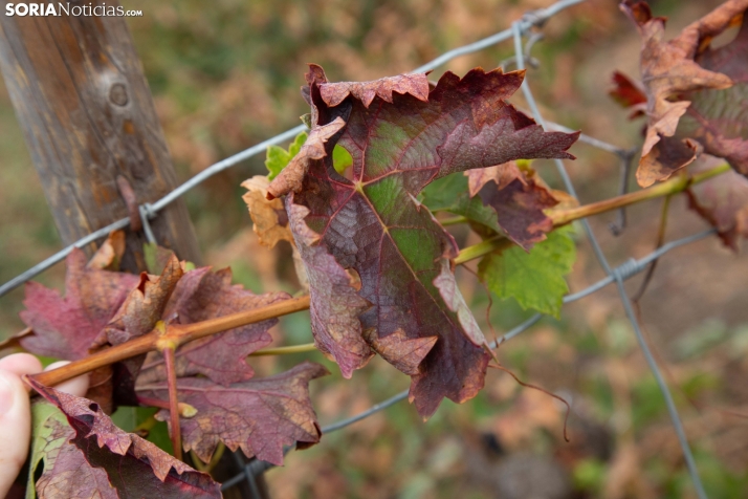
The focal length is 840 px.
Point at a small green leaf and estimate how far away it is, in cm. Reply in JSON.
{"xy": [532, 273], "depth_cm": 39.6}
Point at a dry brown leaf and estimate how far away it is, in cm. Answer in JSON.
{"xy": [266, 213], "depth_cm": 35.0}
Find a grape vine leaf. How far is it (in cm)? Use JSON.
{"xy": [396, 213], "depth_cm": 31.1}
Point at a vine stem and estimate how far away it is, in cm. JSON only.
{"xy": [300, 305], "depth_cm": 34.1}
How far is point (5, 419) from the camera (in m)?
0.324
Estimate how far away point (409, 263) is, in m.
0.312
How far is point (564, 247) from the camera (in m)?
0.399
